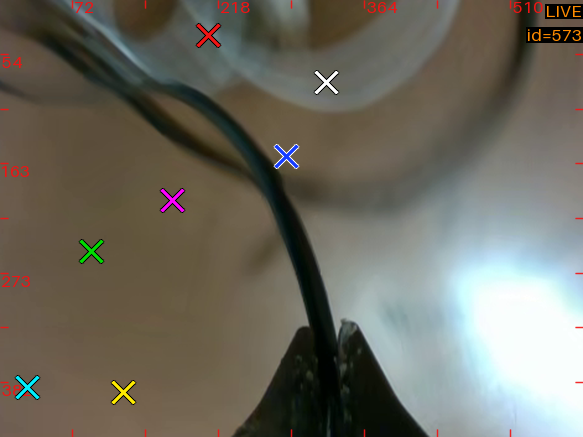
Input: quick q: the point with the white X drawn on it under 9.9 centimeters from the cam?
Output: no
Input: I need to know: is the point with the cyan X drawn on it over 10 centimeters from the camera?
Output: yes
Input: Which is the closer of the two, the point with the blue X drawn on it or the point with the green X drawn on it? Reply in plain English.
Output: The point with the blue X drawn on it sits closer.
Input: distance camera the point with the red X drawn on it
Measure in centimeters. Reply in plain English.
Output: It's 15.9 centimeters away.
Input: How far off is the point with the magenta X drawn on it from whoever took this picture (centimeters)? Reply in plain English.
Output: The point with the magenta X drawn on it sits about 18.6 centimeters away.
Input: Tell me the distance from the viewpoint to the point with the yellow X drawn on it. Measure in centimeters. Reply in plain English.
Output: Close to 23.4 centimeters.
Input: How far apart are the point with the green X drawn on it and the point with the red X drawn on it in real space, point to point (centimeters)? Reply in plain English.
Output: Just about 12.0 centimeters.
